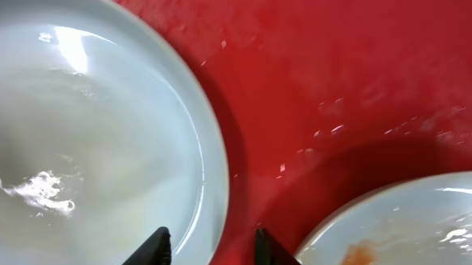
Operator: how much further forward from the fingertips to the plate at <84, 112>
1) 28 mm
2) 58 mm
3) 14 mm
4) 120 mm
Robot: 2)
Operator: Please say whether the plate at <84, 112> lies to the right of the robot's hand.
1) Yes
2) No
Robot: 2)
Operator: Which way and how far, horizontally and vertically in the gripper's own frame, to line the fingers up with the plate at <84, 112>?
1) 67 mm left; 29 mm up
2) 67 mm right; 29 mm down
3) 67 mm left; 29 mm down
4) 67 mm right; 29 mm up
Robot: 1)
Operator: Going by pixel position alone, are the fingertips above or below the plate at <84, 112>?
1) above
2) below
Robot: 2)
